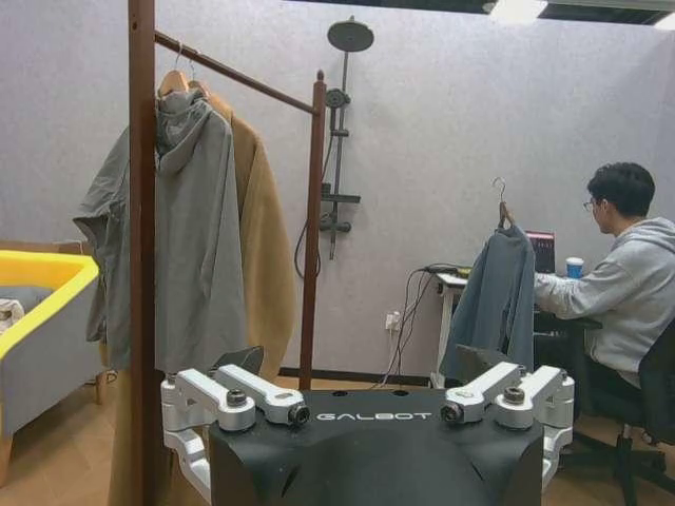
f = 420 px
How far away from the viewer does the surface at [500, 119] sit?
roughly 239.7 cm
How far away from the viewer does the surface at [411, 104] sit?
roughly 239.6 cm
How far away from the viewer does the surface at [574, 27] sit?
roughly 226.6 cm
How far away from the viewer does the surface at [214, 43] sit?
roughly 237.2 cm
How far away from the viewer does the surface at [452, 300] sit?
roughly 225.8 cm
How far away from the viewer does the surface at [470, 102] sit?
roughly 238.9 cm
